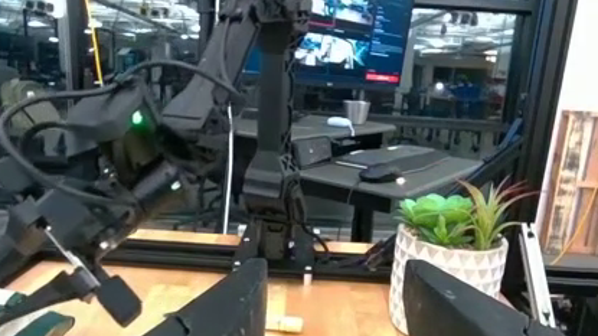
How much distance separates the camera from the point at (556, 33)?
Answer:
The point at (556, 33) lies at roughly 645 mm from the camera.
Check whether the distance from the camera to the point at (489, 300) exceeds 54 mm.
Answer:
Yes
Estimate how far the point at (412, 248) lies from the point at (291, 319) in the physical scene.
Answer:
The real-world distance between the point at (291, 319) and the point at (412, 248) is approximately 168 mm.
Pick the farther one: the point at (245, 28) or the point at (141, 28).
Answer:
Of the point at (245, 28) and the point at (141, 28), the more distant from the viewpoint is the point at (141, 28).
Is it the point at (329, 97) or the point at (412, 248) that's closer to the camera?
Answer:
Between the point at (329, 97) and the point at (412, 248), the one closer to the camera is the point at (412, 248).
